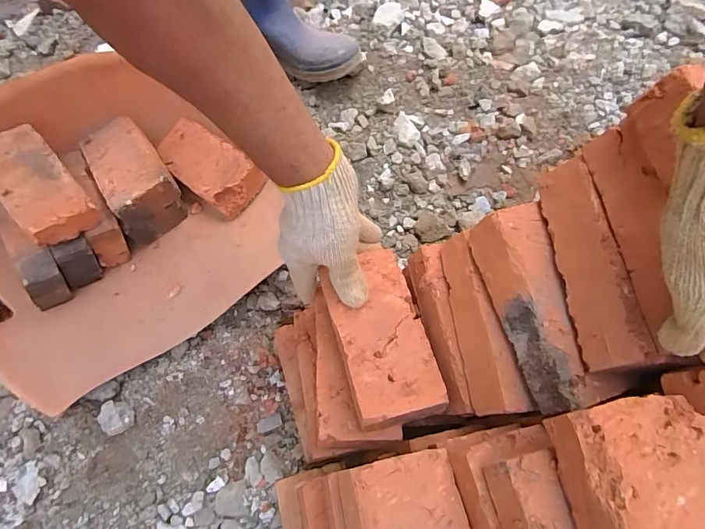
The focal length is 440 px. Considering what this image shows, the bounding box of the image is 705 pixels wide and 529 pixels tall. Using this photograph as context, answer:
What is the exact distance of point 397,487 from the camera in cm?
31.5

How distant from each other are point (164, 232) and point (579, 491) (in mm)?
567

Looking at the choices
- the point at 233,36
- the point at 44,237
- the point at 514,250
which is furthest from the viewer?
the point at 44,237

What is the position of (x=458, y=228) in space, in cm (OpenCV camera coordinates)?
(15.9, -5.4, 65.8)

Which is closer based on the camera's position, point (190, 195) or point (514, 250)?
point (514, 250)

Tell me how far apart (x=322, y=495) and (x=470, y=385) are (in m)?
0.16

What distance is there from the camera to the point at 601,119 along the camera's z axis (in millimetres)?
758

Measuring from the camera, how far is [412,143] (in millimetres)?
731

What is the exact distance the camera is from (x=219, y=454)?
527 mm

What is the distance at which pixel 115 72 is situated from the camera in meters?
0.63

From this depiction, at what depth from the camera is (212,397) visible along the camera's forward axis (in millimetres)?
554

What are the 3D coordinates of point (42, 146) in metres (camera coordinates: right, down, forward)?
(-0.386, -0.147, 0.549)

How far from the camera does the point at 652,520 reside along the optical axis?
0.722ft

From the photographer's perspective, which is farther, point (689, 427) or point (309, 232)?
point (309, 232)

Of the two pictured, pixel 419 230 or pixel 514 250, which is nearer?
pixel 514 250

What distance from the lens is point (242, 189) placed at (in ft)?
1.94

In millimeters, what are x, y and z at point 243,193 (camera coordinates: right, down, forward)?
(-146, -96, 593)

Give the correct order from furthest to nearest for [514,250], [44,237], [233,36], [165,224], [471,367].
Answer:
[165,224]
[44,237]
[471,367]
[514,250]
[233,36]

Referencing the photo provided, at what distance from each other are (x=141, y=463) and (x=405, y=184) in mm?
521

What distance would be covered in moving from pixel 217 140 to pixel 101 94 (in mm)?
181

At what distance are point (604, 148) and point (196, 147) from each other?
1.682ft

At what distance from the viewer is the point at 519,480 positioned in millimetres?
267

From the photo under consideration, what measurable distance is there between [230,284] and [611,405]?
0.45 metres
